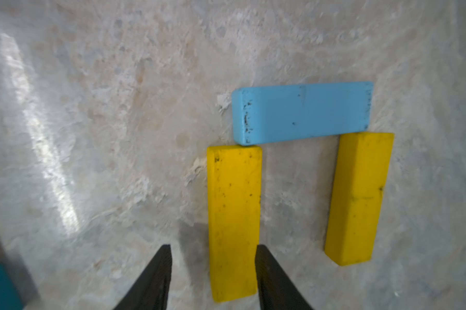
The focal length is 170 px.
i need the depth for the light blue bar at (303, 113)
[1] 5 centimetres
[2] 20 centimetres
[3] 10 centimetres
[3] 10 centimetres
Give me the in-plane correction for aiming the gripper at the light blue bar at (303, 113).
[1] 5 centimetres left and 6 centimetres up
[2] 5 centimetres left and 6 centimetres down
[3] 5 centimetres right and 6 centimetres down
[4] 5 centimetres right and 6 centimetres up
[4] 5 centimetres right and 6 centimetres up
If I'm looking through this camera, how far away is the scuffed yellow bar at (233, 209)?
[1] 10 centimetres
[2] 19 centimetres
[1] 10 centimetres
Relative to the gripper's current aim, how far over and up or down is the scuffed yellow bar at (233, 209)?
1 centimetre right and 2 centimetres up
